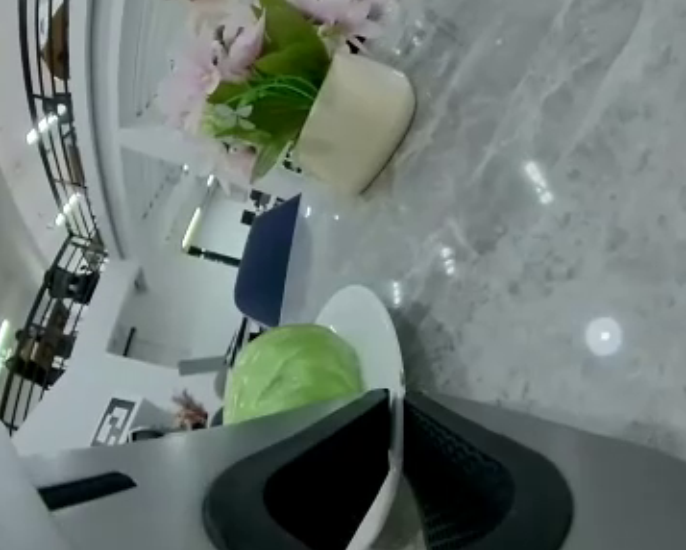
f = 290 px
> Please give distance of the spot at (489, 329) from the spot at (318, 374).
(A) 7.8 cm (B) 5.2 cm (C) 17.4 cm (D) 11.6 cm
(A)
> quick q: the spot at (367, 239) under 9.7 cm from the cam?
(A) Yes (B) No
(B)
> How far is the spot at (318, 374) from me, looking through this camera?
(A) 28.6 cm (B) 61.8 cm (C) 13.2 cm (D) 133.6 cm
(C)
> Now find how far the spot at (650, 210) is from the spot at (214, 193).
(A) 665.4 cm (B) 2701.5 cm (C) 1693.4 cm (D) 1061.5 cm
(A)
